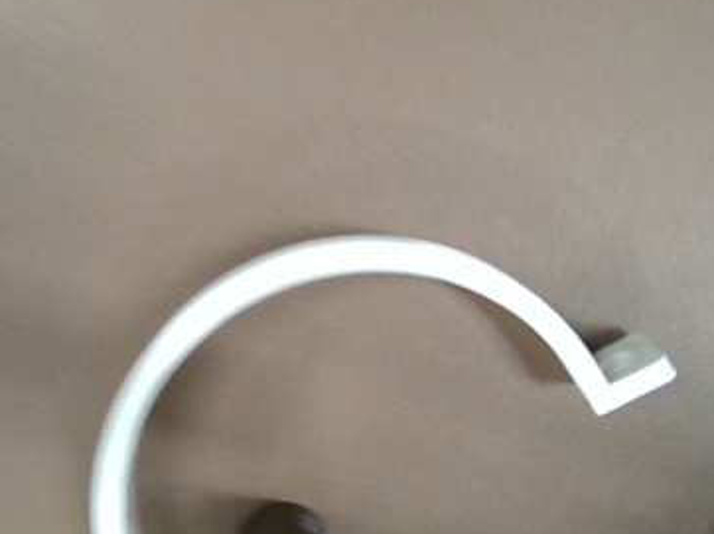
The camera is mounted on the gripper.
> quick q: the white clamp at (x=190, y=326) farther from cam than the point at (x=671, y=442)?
No
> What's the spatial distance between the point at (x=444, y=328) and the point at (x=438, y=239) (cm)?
2.7 centimetres
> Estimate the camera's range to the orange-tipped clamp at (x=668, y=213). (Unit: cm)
Not in view
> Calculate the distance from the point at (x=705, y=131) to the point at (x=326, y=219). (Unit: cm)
11.5 centimetres
